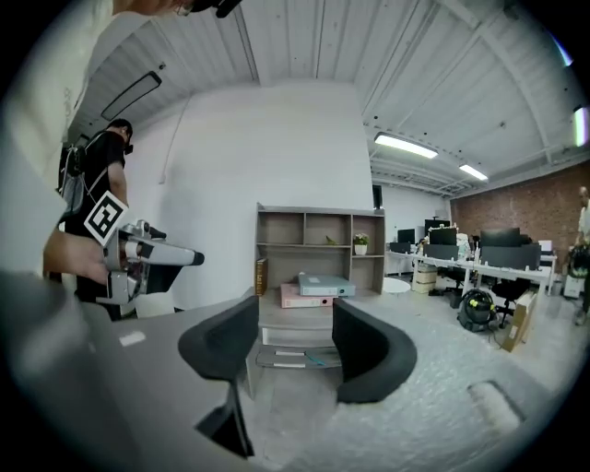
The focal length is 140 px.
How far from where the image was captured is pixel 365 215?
85.9 centimetres

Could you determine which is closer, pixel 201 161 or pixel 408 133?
pixel 201 161

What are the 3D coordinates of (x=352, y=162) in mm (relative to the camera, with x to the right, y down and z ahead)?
(474, -574, 1020)

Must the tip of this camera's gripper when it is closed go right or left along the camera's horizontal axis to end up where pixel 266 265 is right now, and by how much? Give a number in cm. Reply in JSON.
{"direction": "left", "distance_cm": 18.6}

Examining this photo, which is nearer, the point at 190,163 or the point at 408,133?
the point at 190,163

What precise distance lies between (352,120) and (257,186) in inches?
42.78

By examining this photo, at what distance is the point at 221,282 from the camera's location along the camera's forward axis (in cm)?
98.7

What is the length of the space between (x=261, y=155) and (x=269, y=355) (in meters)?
1.49

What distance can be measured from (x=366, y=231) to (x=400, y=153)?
2.69 m

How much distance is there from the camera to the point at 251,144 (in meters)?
1.03

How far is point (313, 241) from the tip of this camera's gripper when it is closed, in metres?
0.90

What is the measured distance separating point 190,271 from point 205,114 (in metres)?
1.59

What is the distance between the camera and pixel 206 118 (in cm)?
105.9

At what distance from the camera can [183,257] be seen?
16.3 centimetres

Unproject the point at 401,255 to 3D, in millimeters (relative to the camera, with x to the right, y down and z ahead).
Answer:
(2508, 543, 2776)

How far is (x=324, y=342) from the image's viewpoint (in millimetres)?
831

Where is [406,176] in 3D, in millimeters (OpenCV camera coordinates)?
(3113, -1572, 3119)

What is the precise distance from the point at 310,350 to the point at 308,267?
1.975ft

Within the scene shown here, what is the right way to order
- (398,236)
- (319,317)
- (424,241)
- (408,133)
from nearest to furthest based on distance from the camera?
(319,317) < (408,133) < (424,241) < (398,236)

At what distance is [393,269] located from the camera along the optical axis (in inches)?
128.25

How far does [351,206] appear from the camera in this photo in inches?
39.55

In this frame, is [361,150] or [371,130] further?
[371,130]

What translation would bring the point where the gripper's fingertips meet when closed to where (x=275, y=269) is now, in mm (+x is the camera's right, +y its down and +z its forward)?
(-134, 216, 880)

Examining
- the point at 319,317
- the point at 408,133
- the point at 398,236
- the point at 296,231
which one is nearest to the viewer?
the point at 319,317

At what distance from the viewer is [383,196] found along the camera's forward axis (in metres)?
3.54

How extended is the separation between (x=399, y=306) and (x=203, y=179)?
1.70 meters

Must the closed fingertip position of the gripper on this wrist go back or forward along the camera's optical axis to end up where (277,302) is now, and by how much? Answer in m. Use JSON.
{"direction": "forward", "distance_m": 0.644}
